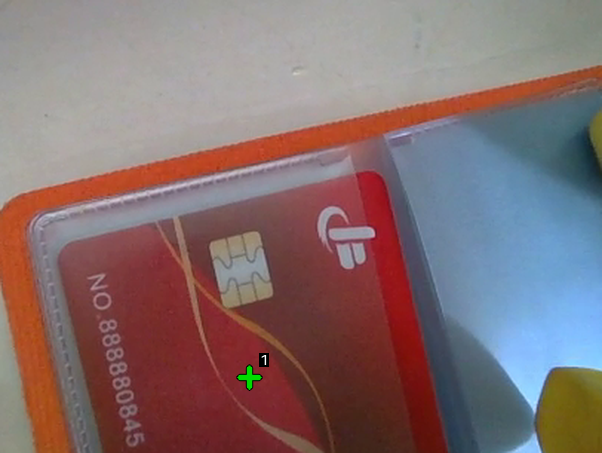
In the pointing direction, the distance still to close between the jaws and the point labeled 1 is 0.8 cm.
